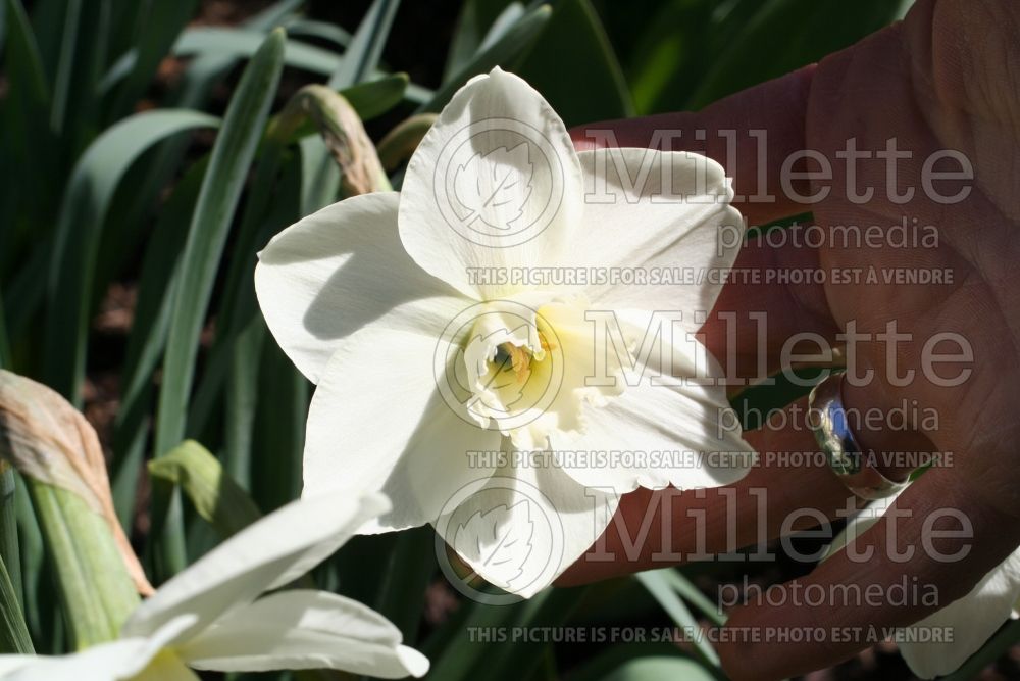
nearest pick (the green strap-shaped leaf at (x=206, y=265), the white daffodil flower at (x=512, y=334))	the white daffodil flower
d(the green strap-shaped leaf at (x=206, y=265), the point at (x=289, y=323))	6.3 centimeters
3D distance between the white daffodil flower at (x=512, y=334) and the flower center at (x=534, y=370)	1.6 centimeters
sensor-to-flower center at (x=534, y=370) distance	25.6 centimeters
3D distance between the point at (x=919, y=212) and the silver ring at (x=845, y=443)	4.5 centimeters
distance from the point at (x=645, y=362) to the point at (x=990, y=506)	6.2 centimeters
